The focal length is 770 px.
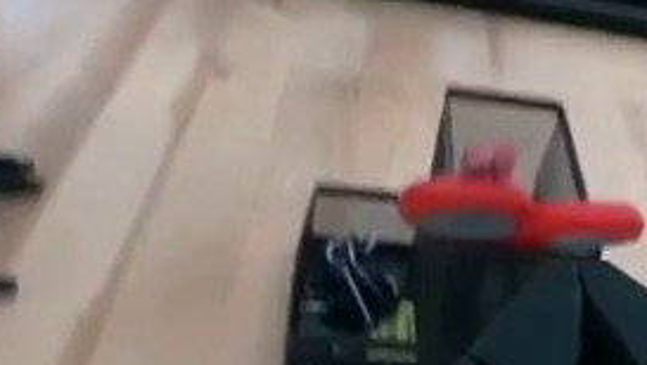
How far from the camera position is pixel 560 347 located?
72mm

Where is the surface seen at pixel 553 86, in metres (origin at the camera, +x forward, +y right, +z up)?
(0.533, 0.166, 0.070)

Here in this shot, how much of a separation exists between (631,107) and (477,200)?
343 millimetres

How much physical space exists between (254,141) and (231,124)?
0.78 inches

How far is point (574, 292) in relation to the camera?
86 mm

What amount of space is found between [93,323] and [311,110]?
0.626 feet

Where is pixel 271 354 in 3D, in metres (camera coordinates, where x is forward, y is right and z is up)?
(0.335, -0.020, -0.072)

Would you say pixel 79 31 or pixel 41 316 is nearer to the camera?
pixel 41 316

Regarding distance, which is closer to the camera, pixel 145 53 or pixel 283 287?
pixel 283 287

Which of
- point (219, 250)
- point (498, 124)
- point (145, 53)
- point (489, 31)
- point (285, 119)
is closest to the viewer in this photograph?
point (498, 124)

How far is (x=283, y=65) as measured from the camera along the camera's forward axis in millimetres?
519

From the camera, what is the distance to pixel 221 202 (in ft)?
1.337

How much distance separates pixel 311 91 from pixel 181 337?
0.673ft

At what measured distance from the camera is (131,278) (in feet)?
1.194

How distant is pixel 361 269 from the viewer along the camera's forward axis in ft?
1.158

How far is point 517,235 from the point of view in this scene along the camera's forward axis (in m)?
0.230

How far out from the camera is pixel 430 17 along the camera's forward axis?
1.953 feet

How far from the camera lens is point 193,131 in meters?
0.454

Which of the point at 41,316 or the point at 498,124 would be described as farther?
the point at 41,316

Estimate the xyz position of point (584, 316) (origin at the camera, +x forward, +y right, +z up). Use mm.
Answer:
(81, 29, -15)

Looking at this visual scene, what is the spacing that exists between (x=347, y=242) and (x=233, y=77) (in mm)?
181

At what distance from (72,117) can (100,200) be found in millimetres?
74

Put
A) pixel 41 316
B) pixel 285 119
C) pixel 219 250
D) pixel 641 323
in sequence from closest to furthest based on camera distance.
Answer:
pixel 641 323 → pixel 41 316 → pixel 219 250 → pixel 285 119
